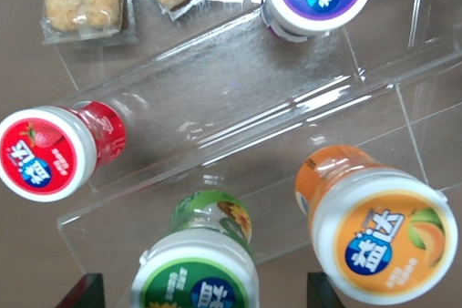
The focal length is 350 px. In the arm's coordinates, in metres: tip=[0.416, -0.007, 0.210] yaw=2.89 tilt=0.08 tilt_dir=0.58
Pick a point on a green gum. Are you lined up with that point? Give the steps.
Green gum: pixel (197, 297)
Spot straight below the gripper: (208, 276)
Error right in the image ≈ -0.004 m
Error up in the image ≈ -0.002 m
Image right, in the arm's axes = (cos(yaw), sin(yaw)) = (cos(2.89), sin(2.89)) = (-0.969, 0.249)
Image up, in the arm's axes = (-sin(yaw), cos(yaw)) = (-0.249, -0.969)
Move = error right * image right + error up * image up = -0.004 * (-0.969, 0.249) + (-0.002) * (-0.249, -0.969) = (0.004, 0.001) m
Target = tip + move = (0.416, -0.007) + (0.004, 0.001) = (0.420, -0.006) m
Distance to move = sqrt(0.004^2 + 0.001^2) = 0.004 m
Lined up (within 0.02 m)? 0.004 < 0.02, so yes
